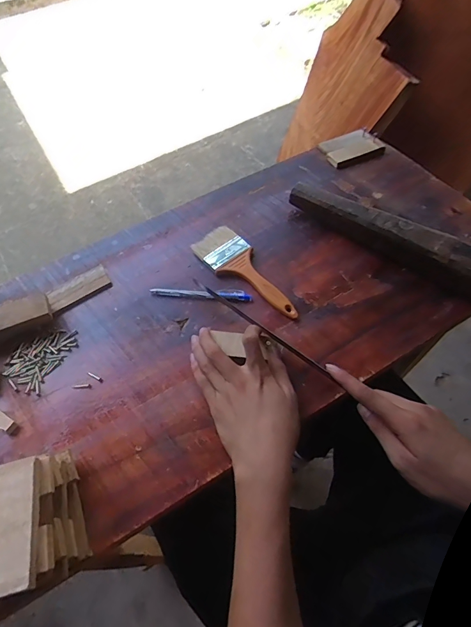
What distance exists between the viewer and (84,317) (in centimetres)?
50.5

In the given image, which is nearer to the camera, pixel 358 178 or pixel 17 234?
pixel 358 178

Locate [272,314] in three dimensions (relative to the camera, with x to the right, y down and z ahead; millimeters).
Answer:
(49, 1, 501)

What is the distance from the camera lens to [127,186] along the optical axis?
84.20 inches

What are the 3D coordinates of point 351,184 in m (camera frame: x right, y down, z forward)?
(0.200, -0.224, 0.654)

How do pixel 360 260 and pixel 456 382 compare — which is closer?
pixel 360 260

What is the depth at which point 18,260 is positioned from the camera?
6.196 ft

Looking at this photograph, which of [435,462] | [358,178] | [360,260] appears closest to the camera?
[435,462]

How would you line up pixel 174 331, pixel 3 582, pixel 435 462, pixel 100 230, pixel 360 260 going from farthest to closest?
pixel 100 230
pixel 360 260
pixel 174 331
pixel 435 462
pixel 3 582

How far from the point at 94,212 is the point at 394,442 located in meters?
2.037

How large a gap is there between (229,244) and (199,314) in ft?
0.397

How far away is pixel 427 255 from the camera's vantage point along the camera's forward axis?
1.682 ft

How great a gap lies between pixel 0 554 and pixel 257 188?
1.904 ft

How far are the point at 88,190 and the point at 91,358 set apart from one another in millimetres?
1907

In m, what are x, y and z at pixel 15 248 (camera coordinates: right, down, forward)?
(-1.141, -0.338, 1.919)

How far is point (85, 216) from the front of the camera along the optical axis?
2.048 metres

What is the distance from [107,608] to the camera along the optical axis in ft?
3.474

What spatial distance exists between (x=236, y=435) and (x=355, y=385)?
0.454ft

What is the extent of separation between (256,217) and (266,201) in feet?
0.133

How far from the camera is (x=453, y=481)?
0.363m

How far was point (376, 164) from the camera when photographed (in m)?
0.695

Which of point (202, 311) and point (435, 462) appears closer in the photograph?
point (435, 462)

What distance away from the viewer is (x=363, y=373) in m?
0.466
